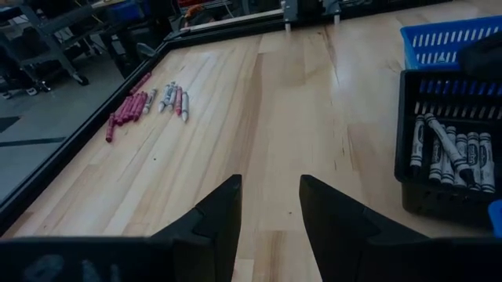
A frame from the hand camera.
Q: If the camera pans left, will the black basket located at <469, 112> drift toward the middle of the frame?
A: no
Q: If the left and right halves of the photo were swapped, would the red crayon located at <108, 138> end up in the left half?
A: no
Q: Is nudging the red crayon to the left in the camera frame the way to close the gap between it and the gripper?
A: no
